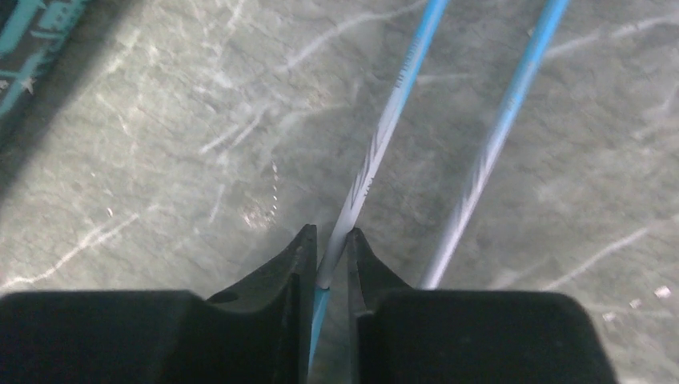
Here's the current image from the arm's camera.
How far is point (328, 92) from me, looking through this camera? 0.153 meters.
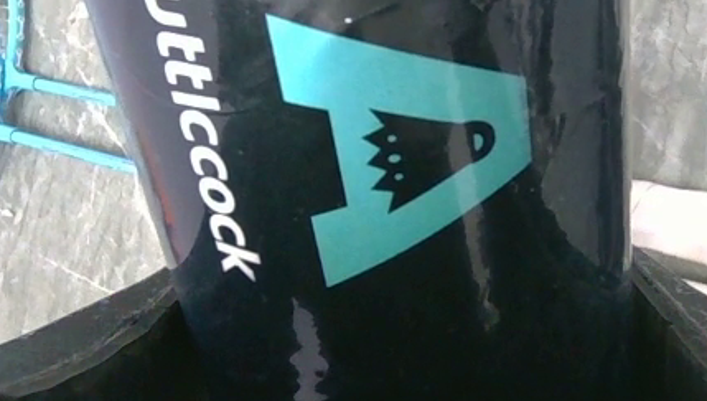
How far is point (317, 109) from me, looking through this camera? 0.069 meters.
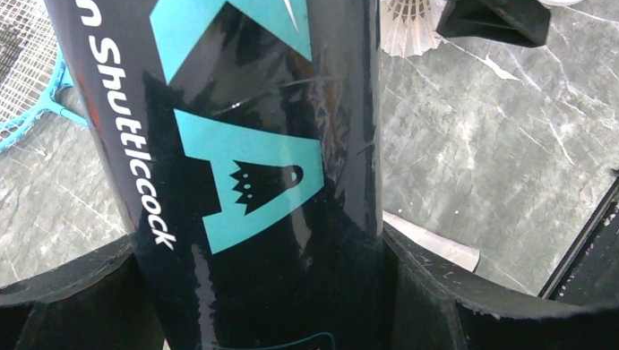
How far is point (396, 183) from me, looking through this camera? 0.326 meters.
